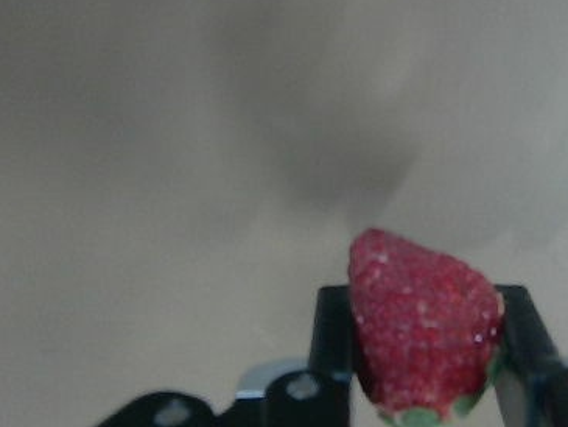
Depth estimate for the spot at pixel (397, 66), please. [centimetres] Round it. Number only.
12

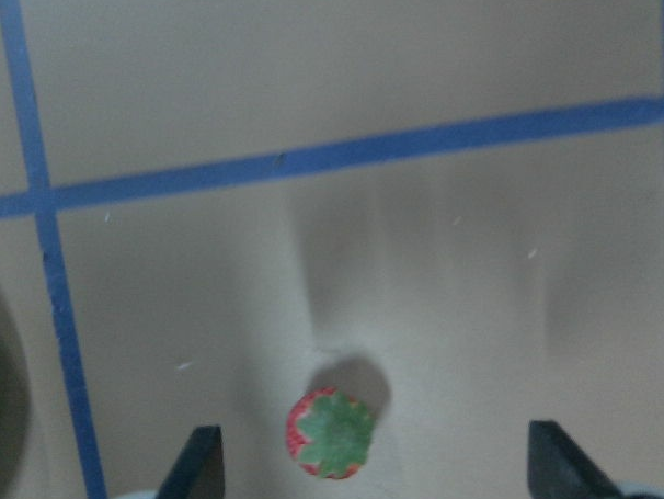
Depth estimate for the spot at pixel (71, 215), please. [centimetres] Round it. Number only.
20

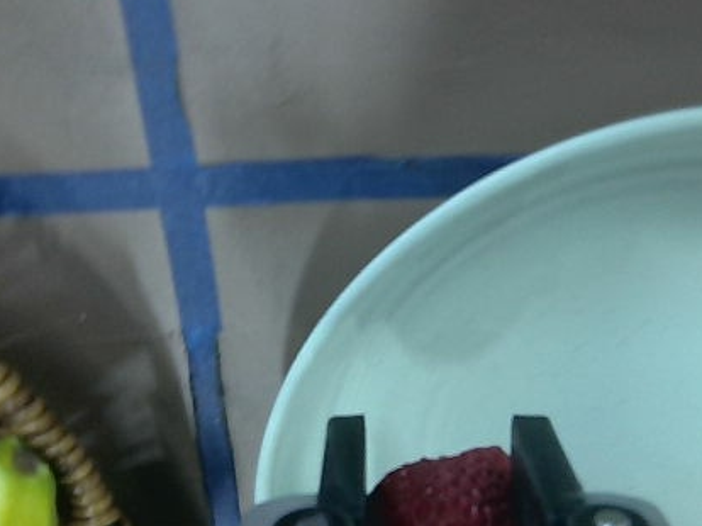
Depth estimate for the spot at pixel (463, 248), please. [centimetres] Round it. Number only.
16

